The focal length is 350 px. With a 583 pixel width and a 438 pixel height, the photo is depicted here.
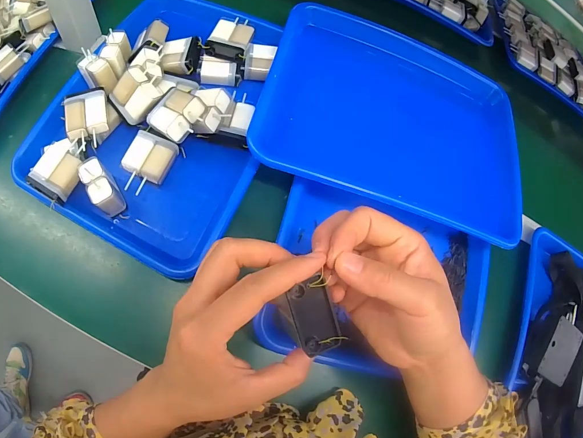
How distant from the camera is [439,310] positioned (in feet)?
0.595

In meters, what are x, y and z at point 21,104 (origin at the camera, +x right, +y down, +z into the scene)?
(-0.350, -0.150, 0.345)

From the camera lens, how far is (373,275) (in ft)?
0.603

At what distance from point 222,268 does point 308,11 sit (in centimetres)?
34.7

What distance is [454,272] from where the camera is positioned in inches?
15.01

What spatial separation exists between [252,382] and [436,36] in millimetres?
682

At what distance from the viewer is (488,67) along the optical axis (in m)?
0.607

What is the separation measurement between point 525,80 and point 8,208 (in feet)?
3.113

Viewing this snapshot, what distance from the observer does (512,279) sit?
0.404 meters

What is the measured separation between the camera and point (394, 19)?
0.590 m

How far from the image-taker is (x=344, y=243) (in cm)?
19.5

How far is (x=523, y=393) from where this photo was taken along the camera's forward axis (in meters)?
0.337

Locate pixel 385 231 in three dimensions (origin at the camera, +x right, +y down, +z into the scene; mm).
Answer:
(58, 8, 210)

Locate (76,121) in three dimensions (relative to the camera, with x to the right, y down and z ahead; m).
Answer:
(-0.213, -0.097, 0.295)

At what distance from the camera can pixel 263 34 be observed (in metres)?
0.398

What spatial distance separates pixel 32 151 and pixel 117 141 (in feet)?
0.326
